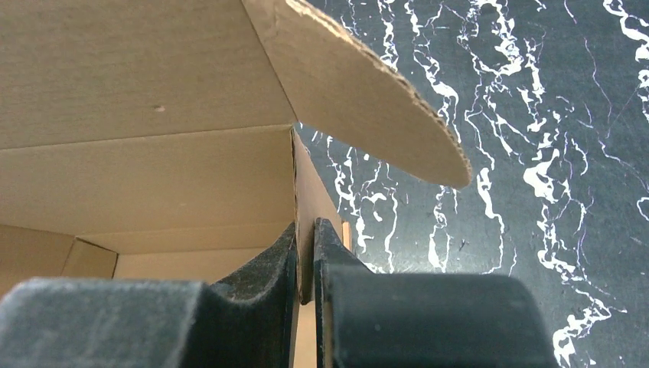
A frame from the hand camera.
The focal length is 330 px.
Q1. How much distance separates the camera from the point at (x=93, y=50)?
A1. 3.4 in

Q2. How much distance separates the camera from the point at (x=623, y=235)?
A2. 11.8 in

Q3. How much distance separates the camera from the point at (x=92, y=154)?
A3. 5.4 in

